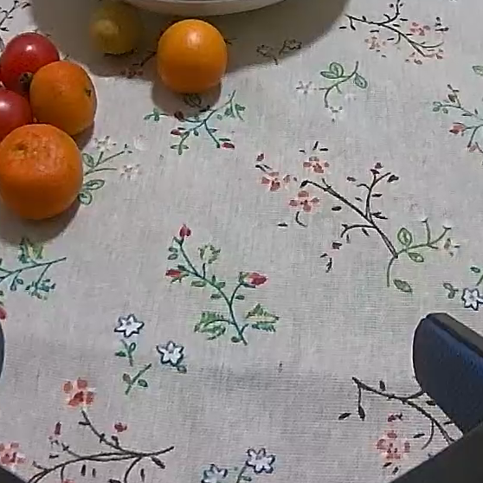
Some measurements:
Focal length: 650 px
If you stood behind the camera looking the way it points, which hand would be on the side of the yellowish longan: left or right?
left

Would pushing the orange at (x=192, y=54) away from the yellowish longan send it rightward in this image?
yes

